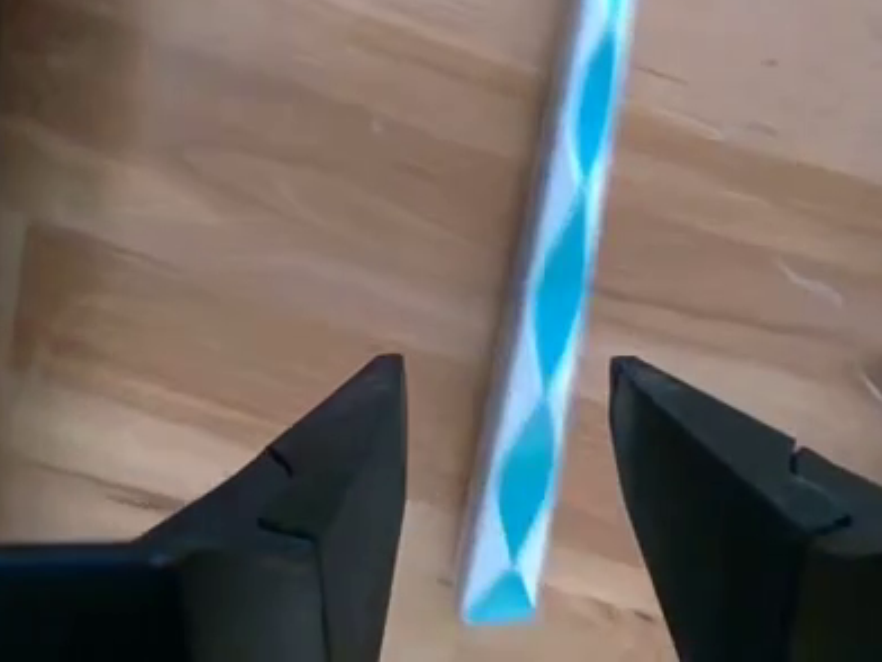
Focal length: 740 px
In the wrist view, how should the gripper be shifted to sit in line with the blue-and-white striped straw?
Approximately 8 millimetres right and 11 millimetres up.
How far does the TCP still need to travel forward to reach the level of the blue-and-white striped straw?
Approximately 25 millimetres.
